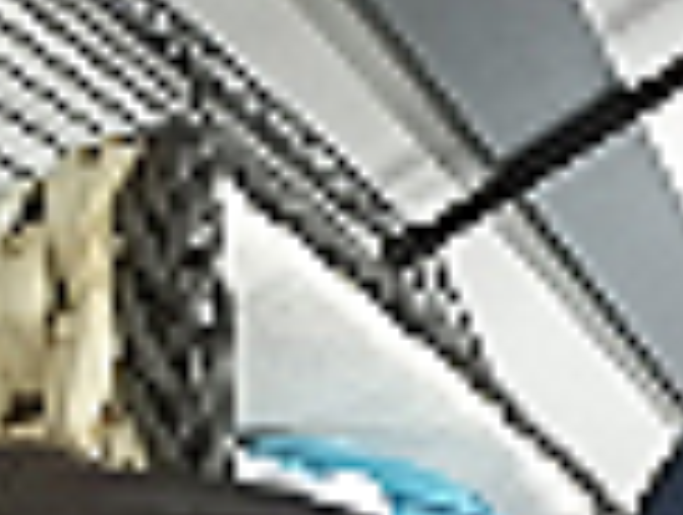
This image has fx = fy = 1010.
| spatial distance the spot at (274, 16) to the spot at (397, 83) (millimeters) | 88 |
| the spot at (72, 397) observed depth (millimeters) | 149 |
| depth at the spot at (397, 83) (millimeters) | 596 |
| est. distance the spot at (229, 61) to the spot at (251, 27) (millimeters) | 23 |
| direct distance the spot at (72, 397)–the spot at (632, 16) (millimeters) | 538 |
